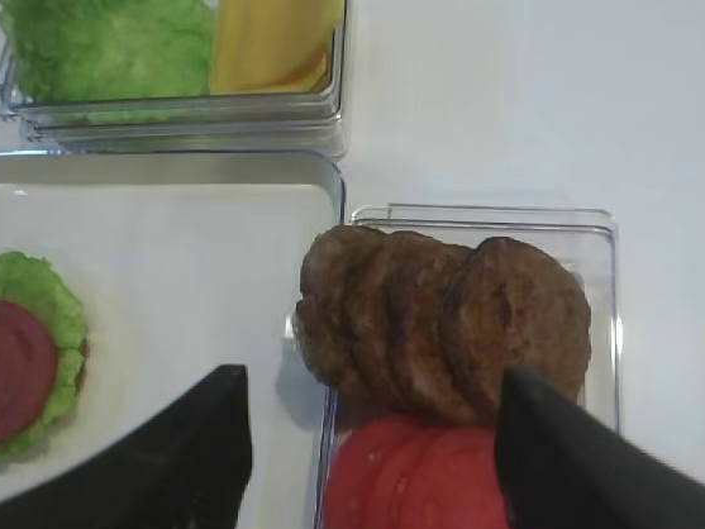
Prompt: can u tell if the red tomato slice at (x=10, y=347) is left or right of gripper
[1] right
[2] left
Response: [2] left

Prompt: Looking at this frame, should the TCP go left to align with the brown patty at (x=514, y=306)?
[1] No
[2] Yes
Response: [1] No

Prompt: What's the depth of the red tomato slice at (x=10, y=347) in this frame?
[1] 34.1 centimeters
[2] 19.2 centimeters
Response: [1] 34.1 centimeters

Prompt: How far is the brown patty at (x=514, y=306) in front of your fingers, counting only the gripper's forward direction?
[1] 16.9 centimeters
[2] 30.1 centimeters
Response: [1] 16.9 centimeters

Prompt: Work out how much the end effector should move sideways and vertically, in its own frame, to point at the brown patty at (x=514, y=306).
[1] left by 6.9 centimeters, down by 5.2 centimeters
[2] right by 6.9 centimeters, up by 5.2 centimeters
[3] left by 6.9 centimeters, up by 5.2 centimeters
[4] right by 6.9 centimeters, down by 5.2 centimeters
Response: [4] right by 6.9 centimeters, down by 5.2 centimeters

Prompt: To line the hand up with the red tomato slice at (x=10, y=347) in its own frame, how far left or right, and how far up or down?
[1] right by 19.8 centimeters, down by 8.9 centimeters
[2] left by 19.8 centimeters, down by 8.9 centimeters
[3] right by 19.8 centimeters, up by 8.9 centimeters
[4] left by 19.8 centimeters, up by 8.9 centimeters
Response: [2] left by 19.8 centimeters, down by 8.9 centimeters

